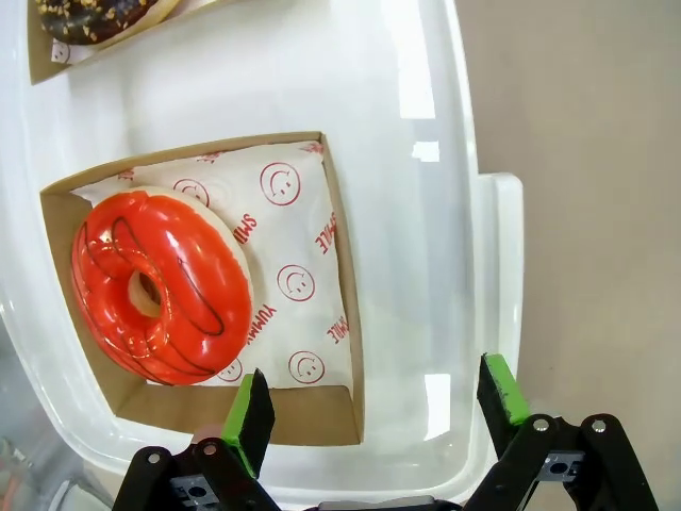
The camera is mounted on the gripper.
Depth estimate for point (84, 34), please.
0.113 metres
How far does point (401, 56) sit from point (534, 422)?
0.136 metres
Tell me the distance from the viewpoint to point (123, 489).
0.079 metres
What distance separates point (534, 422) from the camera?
0.096 metres
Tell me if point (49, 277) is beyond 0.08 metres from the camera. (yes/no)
Yes
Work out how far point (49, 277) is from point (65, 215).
0.076 metres
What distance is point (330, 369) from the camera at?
0.179 metres
